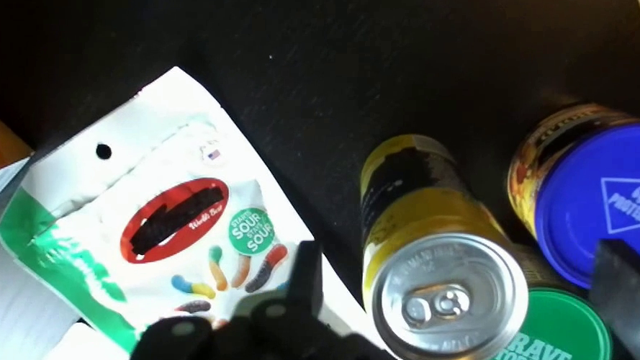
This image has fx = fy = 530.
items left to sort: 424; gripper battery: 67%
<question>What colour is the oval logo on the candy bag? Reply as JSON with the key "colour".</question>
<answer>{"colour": "red"}</answer>
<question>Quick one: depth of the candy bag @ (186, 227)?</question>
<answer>12.7 in</answer>
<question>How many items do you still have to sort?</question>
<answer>I still have 424 items left to sort.</answer>
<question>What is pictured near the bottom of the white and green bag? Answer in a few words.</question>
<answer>Colourful gummy worms</answer>
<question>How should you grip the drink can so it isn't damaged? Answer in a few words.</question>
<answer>Gently around its sides, without crushing</answer>
